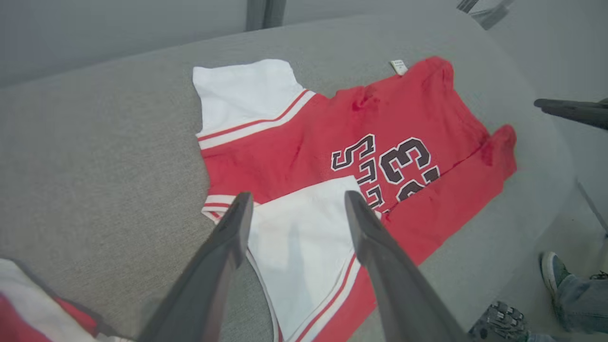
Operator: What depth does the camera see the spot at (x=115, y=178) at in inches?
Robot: 8 inches
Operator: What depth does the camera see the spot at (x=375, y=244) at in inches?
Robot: 3 inches
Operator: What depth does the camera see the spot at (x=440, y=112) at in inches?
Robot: 13 inches
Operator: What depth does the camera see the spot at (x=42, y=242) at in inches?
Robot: 7 inches
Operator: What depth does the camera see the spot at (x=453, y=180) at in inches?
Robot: 11 inches
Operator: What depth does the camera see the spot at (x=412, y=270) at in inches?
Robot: 3 inches
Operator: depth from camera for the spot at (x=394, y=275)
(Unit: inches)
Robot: 3 inches
